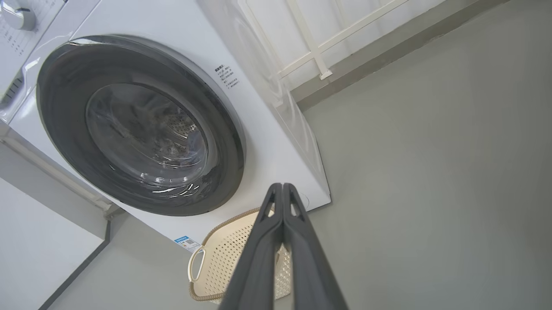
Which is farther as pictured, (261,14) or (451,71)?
(261,14)

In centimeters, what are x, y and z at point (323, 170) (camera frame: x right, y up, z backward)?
(15.5, -5.4, -69.1)

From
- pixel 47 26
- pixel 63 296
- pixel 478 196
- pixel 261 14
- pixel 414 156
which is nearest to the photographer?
pixel 47 26

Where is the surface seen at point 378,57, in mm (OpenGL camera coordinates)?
(538, 500, -1102)

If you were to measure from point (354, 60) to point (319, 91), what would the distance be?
0.281 meters

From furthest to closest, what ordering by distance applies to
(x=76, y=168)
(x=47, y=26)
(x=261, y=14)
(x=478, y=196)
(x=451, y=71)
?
(x=261, y=14) → (x=451, y=71) → (x=76, y=168) → (x=478, y=196) → (x=47, y=26)

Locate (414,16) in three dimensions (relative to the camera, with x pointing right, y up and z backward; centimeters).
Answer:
(76.7, 75.6, -114.2)

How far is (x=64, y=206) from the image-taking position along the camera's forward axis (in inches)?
57.36

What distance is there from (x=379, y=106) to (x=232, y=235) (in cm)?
75.3

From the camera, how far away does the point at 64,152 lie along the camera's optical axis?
49.0 cm

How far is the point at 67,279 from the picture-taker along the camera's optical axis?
1.425 metres

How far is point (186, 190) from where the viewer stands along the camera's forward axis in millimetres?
576

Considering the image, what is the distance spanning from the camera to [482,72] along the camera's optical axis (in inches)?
26.79

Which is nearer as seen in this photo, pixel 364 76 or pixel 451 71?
pixel 451 71

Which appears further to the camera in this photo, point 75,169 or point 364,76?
point 364,76

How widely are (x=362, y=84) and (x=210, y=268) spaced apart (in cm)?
106.8

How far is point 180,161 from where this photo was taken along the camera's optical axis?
0.586 meters

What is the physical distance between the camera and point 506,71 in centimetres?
62.1

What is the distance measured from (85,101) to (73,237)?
1549mm

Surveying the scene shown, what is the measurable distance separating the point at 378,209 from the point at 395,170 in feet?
0.445

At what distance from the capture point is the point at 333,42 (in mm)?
1127

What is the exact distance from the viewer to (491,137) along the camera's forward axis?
507mm

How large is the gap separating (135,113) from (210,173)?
219 mm
